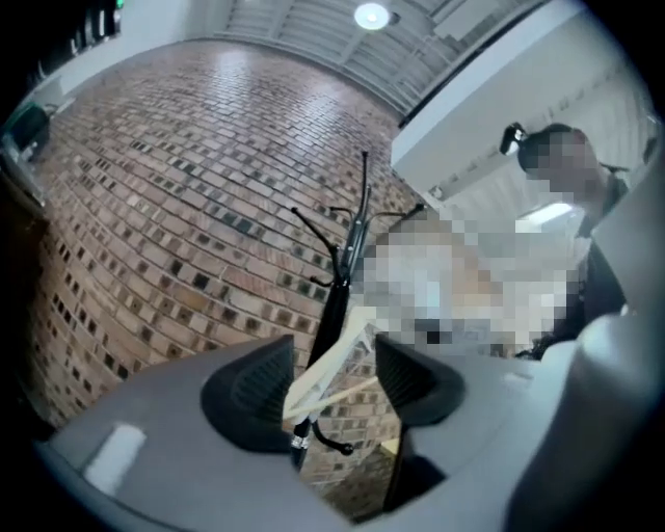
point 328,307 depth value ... 34.5 centimeters.
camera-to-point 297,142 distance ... 77.1 centimeters.
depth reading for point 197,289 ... 39.9 centimeters.
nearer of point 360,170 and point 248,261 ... Point 248,261.
